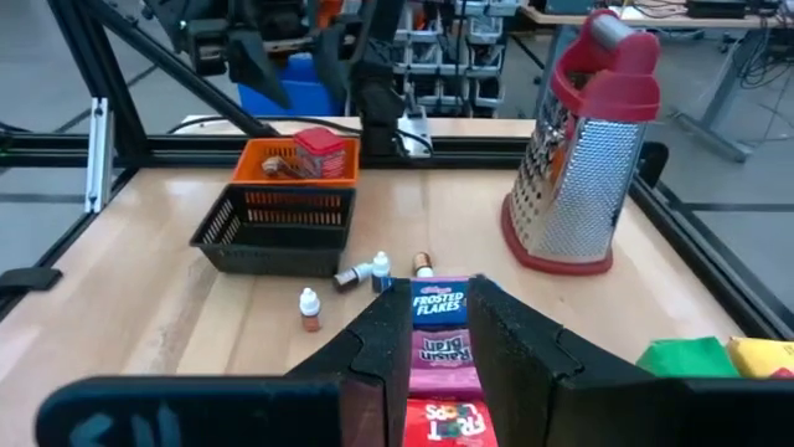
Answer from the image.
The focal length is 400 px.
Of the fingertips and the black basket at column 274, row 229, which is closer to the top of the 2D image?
The black basket at column 274, row 229 is nearer the top of the 2D image than the fingertips.

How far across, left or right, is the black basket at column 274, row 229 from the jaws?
Looks like 6.5 inches to the left.

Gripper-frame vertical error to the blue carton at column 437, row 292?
Go 2.9 inches down.

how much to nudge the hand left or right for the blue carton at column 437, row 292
0.6 inches to the right, more or less.

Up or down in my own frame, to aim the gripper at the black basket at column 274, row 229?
The gripper should go down.

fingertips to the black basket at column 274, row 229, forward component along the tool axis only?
That'd be 14.4 inches.

